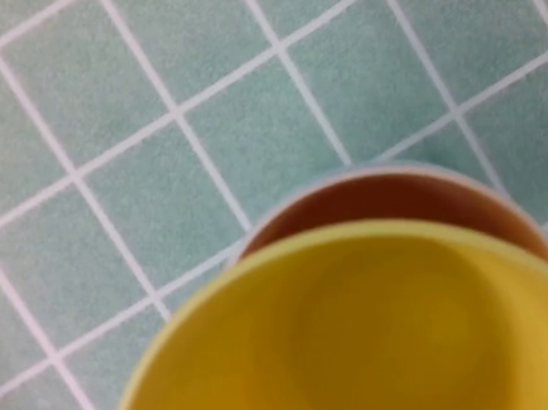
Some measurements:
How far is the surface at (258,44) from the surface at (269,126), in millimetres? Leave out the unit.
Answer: 27
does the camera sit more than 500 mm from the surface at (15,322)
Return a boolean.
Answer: False
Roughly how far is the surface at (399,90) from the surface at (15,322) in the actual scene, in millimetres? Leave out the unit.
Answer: 154
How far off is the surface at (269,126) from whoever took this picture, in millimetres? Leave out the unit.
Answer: 257
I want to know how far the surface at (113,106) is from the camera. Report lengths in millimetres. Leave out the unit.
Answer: 260
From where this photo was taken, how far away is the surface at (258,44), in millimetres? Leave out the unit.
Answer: 254
